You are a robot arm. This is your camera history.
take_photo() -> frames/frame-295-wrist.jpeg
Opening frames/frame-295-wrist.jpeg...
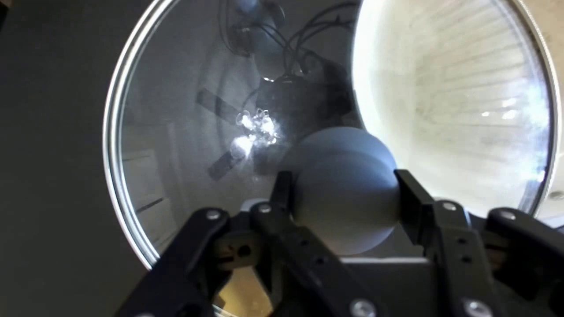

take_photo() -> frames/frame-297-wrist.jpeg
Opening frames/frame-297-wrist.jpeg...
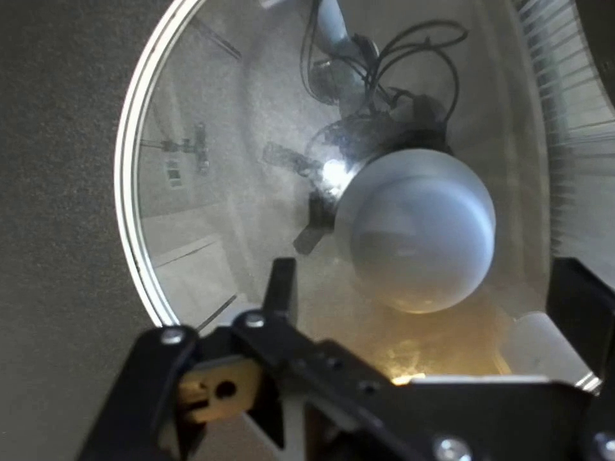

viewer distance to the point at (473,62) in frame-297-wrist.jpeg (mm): 210
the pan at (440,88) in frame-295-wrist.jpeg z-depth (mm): 235
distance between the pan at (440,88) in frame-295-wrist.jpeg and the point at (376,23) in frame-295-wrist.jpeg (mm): 66
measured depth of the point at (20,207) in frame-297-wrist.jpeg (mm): 251
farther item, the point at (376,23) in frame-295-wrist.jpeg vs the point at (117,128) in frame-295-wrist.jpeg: point at (376,23) in frame-295-wrist.jpeg
